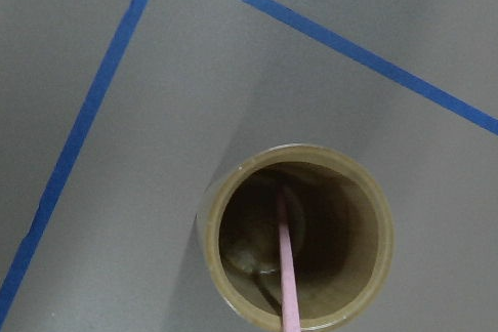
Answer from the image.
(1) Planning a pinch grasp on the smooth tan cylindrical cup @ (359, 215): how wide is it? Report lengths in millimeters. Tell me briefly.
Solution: To fit around the smooth tan cylindrical cup @ (359, 215), the fingers should spread 81mm.
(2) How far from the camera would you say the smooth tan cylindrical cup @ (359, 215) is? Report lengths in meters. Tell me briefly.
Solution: Seen from the camera, the smooth tan cylindrical cup @ (359, 215) lies at a depth of 0.227m.
